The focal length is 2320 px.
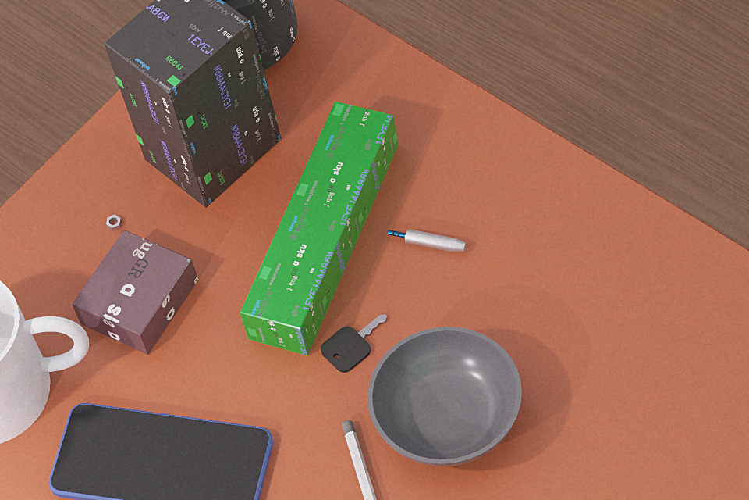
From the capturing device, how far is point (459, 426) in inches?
60.09

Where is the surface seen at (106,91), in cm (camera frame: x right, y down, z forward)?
(-31.9, -18.8, 276.5)

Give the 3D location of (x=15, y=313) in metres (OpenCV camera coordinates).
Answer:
(-0.233, 0.041, 1.511)

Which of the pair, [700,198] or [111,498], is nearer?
[111,498]

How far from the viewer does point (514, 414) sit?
1.496 metres

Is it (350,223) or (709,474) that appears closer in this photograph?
(709,474)

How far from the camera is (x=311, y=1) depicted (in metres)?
1.730

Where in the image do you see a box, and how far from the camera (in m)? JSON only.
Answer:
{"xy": [195, 93], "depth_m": 1.548}

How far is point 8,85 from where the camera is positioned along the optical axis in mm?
2787

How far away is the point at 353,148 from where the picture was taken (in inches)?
63.41

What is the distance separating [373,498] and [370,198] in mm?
229

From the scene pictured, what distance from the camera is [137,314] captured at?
5.151 feet

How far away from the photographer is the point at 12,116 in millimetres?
2761

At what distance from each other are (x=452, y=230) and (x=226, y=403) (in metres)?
0.199

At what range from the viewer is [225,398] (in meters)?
1.562

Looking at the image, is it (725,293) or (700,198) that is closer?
(725,293)

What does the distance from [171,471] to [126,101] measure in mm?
262

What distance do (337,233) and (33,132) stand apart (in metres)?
1.237
